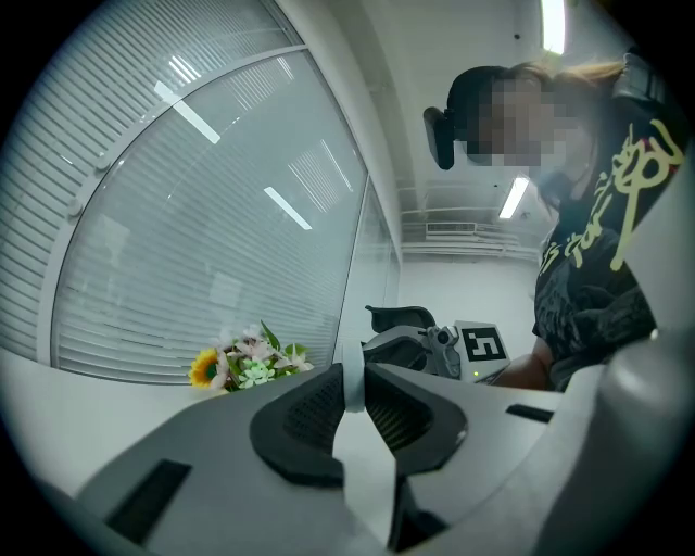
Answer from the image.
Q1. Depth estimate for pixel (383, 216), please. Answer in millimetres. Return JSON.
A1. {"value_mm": 1850}

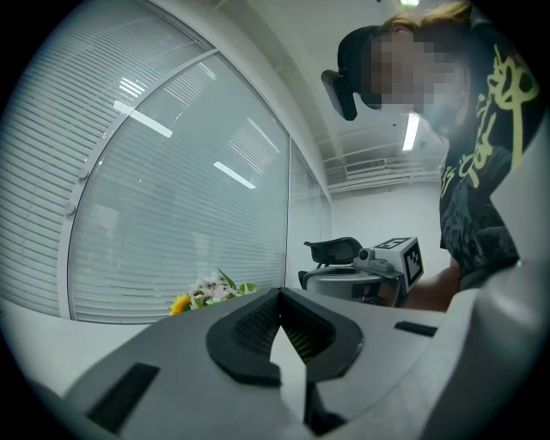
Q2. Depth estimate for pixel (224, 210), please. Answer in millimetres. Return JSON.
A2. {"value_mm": 561}

